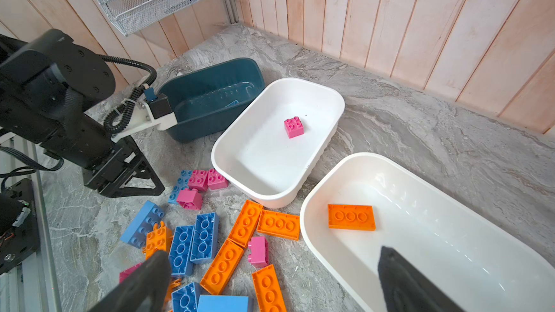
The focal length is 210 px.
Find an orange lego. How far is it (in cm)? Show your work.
Location: (272, 309)
Edges: (258, 302), (282, 295)
Apparent size = sqrt((282 - 258)**2 + (302 - 295)**2) = 25 px
True size ~ 3.2 cm
Depth = focal length * true size / apparent size = 210 * 3.2 / 25 = 26.9 cm
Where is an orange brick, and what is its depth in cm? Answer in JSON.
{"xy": [279, 224], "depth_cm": 33.0}
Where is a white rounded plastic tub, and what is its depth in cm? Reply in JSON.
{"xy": [485, 269], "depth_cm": 25.8}
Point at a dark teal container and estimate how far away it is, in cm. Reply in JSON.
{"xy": [211, 94], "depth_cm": 56.0}
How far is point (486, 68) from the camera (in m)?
0.393
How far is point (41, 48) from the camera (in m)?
0.194
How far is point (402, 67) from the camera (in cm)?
50.1
